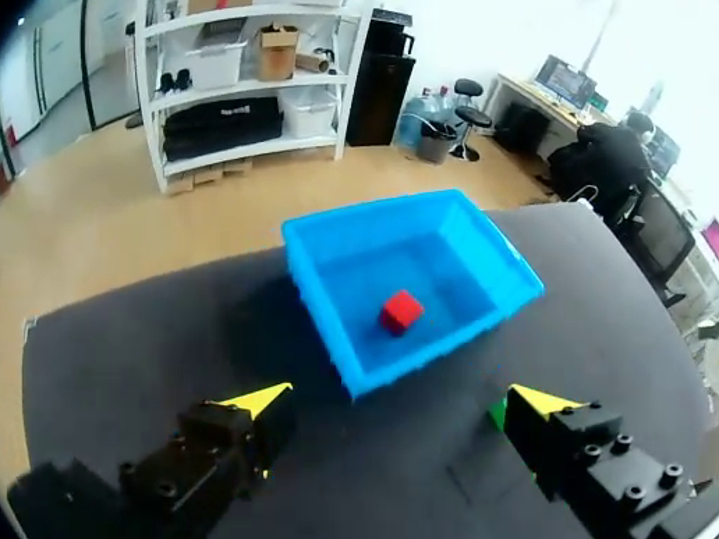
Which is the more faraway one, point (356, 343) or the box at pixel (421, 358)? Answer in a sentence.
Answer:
Measured from the camera, the farther of point (356, 343) and the box at pixel (421, 358) is point (356, 343).
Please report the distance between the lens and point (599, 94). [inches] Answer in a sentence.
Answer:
Point (599, 94) has a depth from the camera of 70in.
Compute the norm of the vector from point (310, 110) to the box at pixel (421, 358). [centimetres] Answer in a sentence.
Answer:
The box at pixel (421, 358) lies at a distance from point (310, 110) of about 162cm.
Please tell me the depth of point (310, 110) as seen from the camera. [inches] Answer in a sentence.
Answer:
Point (310, 110) sits 58in from the camera.
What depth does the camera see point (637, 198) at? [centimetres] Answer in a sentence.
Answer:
From the viewpoint of this photo, point (637, 198) is 99cm away.
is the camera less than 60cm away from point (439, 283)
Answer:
yep
